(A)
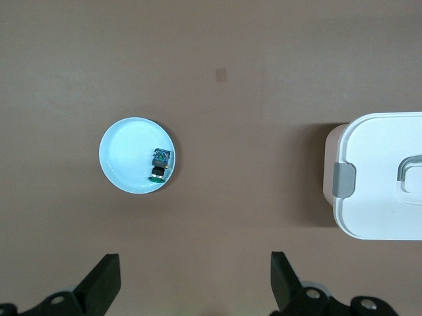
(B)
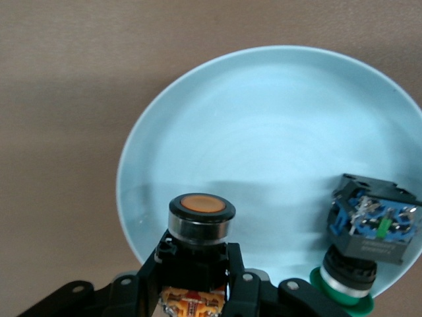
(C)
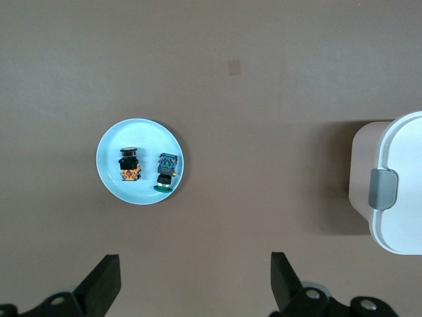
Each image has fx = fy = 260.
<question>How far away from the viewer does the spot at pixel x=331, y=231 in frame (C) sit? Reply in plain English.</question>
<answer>Relative to the camera, the spot at pixel x=331, y=231 in frame (C) sits at a depth of 572 mm.</answer>
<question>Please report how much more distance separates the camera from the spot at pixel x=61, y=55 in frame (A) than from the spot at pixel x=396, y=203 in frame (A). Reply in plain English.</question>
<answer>The depth of the spot at pixel x=61, y=55 in frame (A) exceeds that of the spot at pixel x=396, y=203 in frame (A) by 131 mm.</answer>
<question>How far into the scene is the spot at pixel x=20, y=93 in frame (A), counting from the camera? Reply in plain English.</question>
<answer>The distance from the camera to the spot at pixel x=20, y=93 in frame (A) is 608 mm.</answer>
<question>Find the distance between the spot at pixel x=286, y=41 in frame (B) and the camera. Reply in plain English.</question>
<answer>The estimated depth of the spot at pixel x=286, y=41 in frame (B) from the camera is 129 mm.</answer>
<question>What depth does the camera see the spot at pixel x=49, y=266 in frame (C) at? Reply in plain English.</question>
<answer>Measured from the camera, the spot at pixel x=49, y=266 in frame (C) is 603 mm away.</answer>
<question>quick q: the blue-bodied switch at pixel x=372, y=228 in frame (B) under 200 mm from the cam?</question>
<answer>Yes.</answer>
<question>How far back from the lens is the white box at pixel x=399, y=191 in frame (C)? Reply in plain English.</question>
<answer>The scene depth at the white box at pixel x=399, y=191 in frame (C) is 395 mm.</answer>
